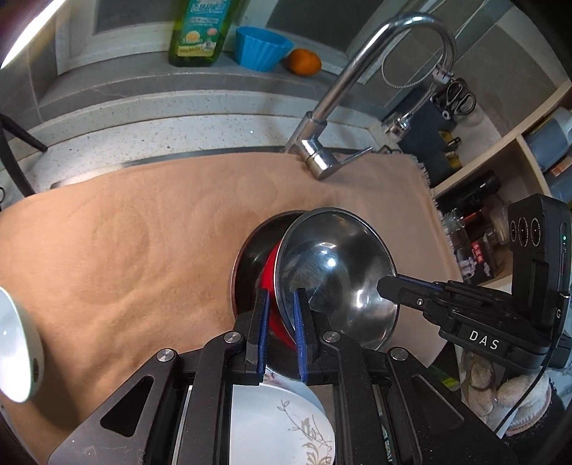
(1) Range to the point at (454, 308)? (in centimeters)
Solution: Around 9.4 cm.
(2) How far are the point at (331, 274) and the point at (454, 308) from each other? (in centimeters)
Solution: About 10.2 cm apart.
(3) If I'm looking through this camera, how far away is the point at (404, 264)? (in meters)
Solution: 0.335 m from the camera.
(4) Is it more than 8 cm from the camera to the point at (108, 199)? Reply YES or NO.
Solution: YES
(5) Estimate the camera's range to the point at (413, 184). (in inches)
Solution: The depth is 17.5 in.
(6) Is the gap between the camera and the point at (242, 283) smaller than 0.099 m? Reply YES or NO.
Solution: NO
